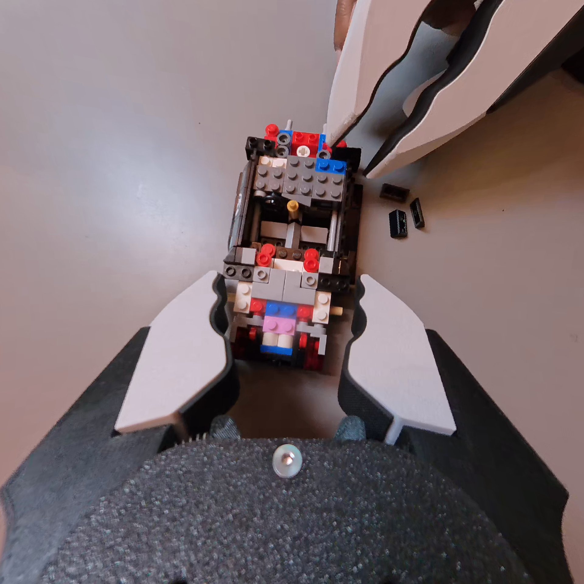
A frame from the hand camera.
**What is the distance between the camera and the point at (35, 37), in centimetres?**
17.7 centimetres

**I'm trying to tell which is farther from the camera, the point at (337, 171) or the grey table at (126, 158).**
the grey table at (126, 158)

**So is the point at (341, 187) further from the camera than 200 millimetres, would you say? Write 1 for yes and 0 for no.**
0

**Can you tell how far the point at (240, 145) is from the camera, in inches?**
6.4 inches

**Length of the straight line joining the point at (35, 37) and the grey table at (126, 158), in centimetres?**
12.4 centimetres

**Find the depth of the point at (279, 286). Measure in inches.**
4.8 inches

